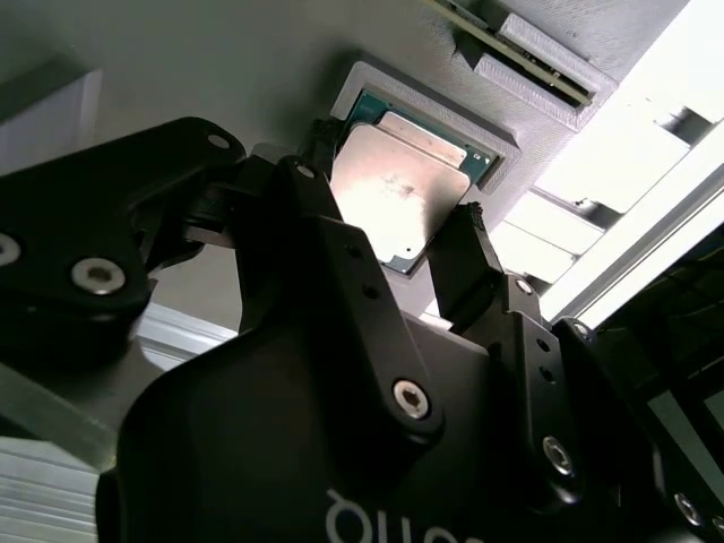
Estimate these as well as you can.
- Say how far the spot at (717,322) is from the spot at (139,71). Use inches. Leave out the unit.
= 66.3
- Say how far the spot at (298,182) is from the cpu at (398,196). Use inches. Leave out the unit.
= 2.1
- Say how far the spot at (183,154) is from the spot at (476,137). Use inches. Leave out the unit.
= 3.3
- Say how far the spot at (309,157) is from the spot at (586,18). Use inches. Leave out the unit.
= 3.4
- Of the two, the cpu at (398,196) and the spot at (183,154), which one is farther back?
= cpu at (398,196)
